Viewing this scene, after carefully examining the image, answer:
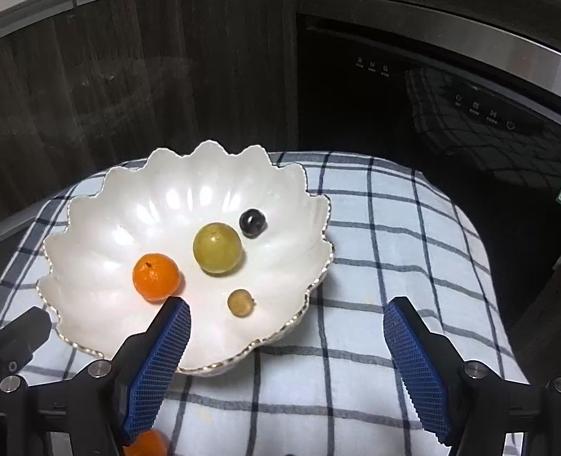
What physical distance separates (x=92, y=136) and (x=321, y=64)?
44.5cm

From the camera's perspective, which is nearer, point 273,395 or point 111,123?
point 273,395

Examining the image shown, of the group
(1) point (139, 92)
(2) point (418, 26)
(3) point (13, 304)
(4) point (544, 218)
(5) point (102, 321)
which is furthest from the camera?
(1) point (139, 92)

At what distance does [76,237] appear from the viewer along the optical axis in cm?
31.8

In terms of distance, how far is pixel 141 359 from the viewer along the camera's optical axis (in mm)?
80

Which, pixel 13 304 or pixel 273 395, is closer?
pixel 273 395

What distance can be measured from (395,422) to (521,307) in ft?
1.215

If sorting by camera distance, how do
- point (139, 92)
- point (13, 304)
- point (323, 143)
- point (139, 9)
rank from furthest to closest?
point (323, 143), point (139, 92), point (139, 9), point (13, 304)

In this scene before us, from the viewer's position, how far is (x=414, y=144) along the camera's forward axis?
504 mm

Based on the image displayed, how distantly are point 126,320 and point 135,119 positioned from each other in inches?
15.98

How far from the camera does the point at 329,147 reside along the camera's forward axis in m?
0.691

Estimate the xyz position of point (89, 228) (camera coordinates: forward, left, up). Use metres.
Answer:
(0.335, 0.214, -0.003)

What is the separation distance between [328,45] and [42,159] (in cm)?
55.5

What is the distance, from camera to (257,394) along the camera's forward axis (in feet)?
0.811

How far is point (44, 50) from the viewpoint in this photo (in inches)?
14.81

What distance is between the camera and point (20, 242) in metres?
0.358

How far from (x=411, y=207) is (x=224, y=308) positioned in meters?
0.242

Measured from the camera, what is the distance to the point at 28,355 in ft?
0.359

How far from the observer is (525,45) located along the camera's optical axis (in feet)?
0.876

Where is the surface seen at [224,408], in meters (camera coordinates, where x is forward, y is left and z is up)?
(0.238, 0.045, -0.144)

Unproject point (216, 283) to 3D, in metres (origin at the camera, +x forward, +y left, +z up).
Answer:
(0.322, 0.062, -0.054)

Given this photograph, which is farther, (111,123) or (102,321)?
(111,123)

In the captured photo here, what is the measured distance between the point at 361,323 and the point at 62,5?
591mm
